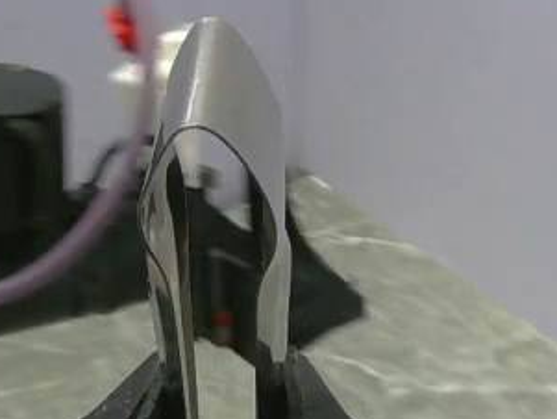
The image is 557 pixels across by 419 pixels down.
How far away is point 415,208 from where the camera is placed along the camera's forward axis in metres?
0.77

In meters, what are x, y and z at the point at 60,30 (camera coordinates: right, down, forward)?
(-0.201, -0.163, 0.678)

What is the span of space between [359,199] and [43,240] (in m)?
0.57

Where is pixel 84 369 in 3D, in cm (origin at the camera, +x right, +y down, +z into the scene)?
(-17.7, 14.6, 64.8)

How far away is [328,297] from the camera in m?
0.39

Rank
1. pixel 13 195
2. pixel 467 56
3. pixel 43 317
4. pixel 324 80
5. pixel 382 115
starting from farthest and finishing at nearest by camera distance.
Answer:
pixel 324 80 → pixel 382 115 → pixel 467 56 → pixel 43 317 → pixel 13 195

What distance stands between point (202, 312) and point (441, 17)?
1.373 ft

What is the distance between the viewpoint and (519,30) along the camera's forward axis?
60.4cm

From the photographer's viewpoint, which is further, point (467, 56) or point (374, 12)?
point (374, 12)

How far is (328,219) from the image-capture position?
0.83 meters

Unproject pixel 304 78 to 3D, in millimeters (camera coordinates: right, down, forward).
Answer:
(30, -151, 871)

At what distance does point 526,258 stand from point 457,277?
0.279ft

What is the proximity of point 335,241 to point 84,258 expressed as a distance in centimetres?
48.9

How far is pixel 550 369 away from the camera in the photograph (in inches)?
24.73

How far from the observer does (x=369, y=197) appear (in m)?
0.83

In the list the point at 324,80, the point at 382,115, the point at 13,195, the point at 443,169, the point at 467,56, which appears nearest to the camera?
the point at 13,195

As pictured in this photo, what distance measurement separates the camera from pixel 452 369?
0.63 metres

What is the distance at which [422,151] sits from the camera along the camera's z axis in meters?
0.74

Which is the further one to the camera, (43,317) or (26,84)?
(43,317)

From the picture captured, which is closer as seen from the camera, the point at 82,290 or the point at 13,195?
the point at 13,195

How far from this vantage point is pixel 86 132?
0.73 metres

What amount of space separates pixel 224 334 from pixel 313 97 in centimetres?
54.0

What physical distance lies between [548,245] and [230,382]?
11.97 inches
